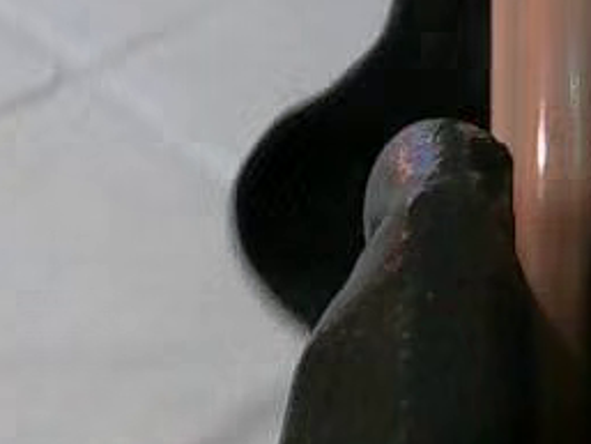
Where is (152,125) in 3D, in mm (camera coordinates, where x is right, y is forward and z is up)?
(-32, 226, 23)

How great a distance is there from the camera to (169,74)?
0.242 metres

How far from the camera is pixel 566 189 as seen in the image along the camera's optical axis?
6.7 centimetres

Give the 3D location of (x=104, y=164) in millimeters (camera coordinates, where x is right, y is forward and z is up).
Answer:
(-41, 216, 13)

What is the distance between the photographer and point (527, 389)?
0.062m

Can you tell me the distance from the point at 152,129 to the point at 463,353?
172 millimetres

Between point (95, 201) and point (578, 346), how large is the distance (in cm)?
15.4

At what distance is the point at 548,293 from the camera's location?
67mm

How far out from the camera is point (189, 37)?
256mm

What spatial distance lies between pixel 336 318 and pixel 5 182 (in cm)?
16.1

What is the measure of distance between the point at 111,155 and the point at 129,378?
0.065 metres

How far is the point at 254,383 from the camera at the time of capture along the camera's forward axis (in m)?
0.166

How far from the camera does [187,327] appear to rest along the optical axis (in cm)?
17.7

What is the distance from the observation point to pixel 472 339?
2.40 inches

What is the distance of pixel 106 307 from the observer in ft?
0.601

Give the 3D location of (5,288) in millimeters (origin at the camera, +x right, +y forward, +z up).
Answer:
(-53, 190, -12)

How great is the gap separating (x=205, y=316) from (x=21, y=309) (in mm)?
34
